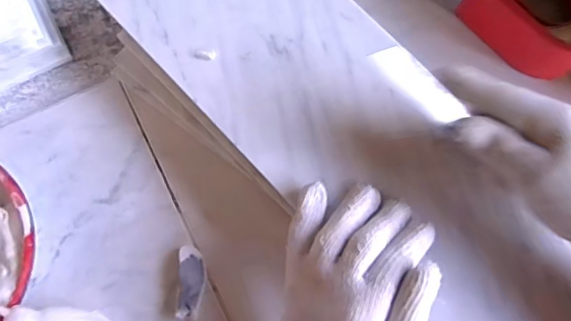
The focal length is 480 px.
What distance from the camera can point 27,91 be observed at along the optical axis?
0.450 meters

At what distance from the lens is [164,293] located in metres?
0.402

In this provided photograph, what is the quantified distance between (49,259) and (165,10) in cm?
22.4

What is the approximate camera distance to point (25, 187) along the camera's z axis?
1.377 ft

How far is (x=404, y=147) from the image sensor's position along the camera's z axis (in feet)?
1.170

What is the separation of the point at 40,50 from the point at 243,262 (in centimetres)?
25.6

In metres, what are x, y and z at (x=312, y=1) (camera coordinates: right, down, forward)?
(0.023, -0.132, 0.385)

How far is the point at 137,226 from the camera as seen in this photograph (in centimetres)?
41.4

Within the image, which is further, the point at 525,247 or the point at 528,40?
the point at 528,40

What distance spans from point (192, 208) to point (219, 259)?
0.048m

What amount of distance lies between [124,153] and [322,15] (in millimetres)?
209

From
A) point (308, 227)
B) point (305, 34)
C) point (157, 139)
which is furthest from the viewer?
point (157, 139)

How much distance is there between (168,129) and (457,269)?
26.0cm

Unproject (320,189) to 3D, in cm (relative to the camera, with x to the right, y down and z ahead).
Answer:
(2.5, 2.0, 34.0)

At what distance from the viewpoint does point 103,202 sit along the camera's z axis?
1.368 ft

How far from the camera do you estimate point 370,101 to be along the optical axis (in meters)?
0.367

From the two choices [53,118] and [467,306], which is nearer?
[467,306]

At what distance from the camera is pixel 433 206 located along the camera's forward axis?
0.351 meters

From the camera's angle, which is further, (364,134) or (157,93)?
(157,93)

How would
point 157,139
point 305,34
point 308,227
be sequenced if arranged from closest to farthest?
point 308,227
point 305,34
point 157,139

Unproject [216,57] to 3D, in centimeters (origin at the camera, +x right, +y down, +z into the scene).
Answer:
(-5.4, -8.2, 37.6)

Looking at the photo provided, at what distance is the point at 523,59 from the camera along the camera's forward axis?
419 mm

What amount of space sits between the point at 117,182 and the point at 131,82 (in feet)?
0.287
